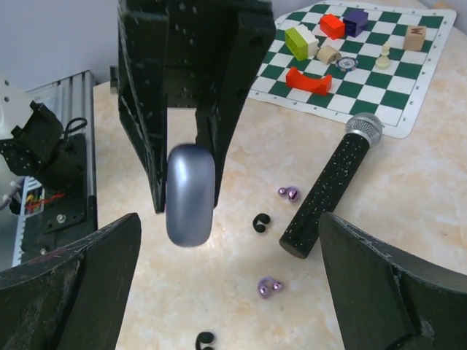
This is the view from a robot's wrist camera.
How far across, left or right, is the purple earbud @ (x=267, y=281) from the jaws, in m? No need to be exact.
Right by 0.04m.
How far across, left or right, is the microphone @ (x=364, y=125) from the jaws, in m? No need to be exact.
Right by 0.18m.
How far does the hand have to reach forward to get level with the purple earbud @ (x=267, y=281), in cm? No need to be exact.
7cm.
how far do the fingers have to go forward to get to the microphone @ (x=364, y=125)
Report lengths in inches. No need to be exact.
10in.
